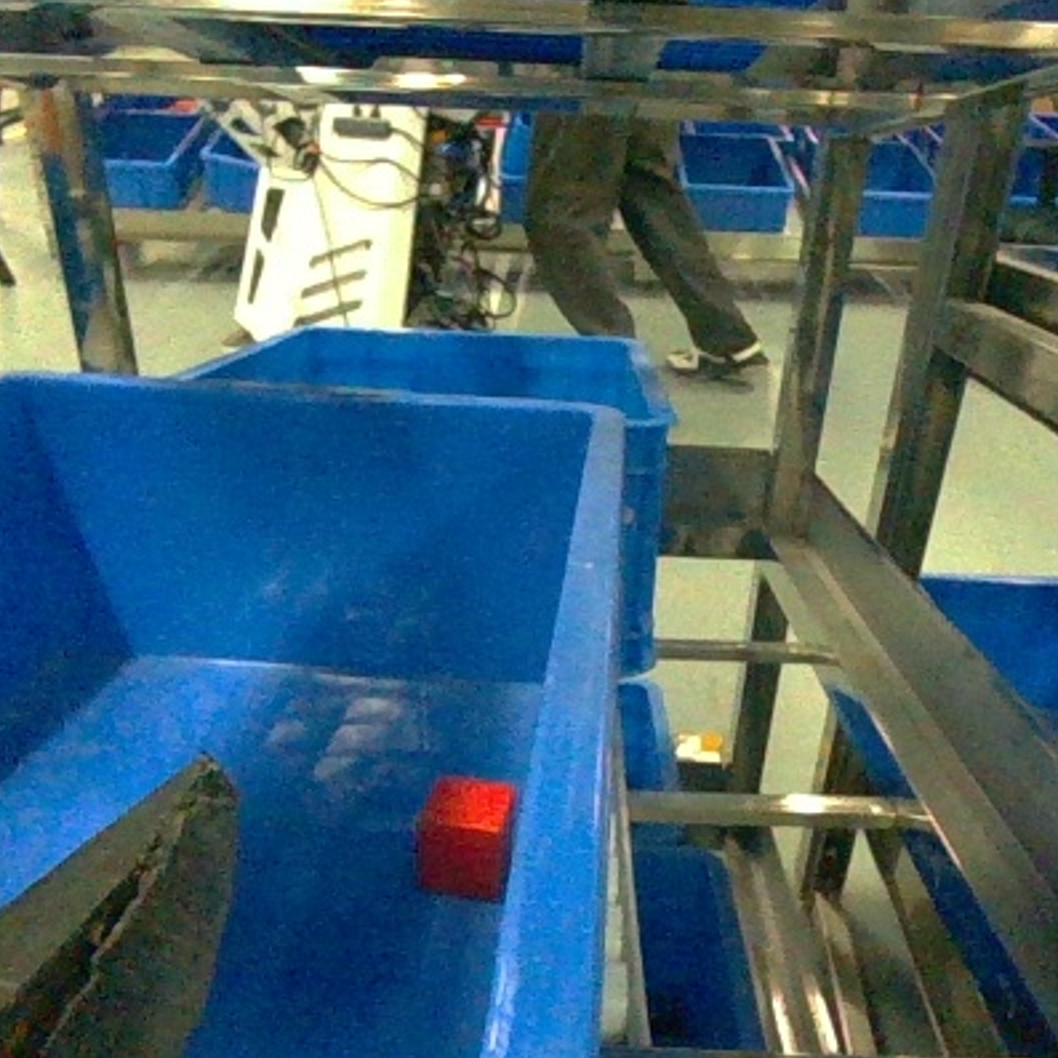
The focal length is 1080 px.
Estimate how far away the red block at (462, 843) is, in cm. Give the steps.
Physical size ≈ 4.8 cm
Edges: (456, 893), (471, 780)
Apparent size = √((471 − 456)² + (893 − 780)²) = 114 px
Distance from the camera = focal length × physical size / apparent size = 1080 × 4.8 / 114 = 45.5 cm
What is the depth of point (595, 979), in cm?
18.7
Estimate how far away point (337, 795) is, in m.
0.523
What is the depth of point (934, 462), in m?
0.988
